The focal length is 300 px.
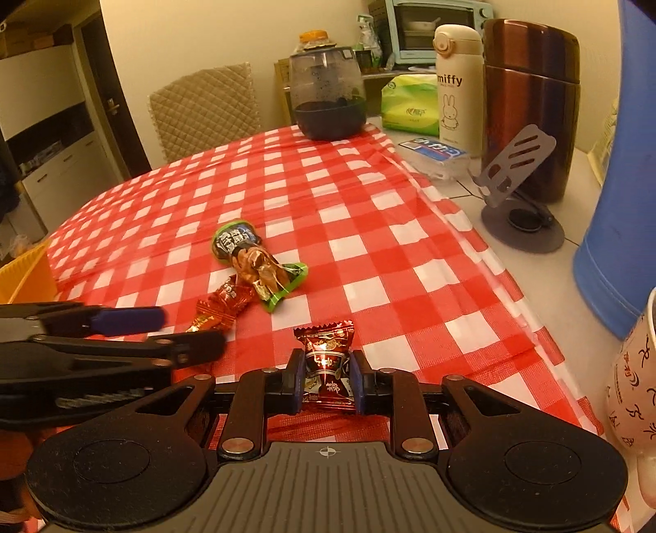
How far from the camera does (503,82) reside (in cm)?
22.3

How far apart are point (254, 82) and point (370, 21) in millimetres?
569

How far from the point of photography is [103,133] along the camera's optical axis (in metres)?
2.226

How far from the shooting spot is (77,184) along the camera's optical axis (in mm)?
1958

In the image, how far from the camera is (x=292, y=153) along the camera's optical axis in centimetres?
45.2

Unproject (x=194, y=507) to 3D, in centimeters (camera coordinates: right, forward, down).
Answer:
(-2.2, 3.8, 3.8)

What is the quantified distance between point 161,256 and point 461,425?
328mm

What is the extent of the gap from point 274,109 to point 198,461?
1436mm

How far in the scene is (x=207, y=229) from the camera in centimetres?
32.2

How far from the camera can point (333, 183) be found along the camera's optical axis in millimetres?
343

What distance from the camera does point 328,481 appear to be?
0.048 meters

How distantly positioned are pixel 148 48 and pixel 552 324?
5.351ft

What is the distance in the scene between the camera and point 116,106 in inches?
86.34

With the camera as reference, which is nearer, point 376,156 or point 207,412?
point 207,412

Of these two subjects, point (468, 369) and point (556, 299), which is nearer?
point (468, 369)

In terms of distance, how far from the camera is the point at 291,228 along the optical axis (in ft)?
0.961

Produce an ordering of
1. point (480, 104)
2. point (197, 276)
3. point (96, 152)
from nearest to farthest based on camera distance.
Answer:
point (197, 276) < point (480, 104) < point (96, 152)

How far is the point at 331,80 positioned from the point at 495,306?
0.414m

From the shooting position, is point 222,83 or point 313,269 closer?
point 313,269

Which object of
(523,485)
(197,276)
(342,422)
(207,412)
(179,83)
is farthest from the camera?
(179,83)

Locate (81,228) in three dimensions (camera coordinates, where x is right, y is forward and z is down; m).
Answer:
(-0.475, 0.447, -0.106)

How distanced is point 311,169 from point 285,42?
1090 millimetres

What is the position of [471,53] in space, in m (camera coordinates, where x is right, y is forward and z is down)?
(0.178, 0.268, -0.283)
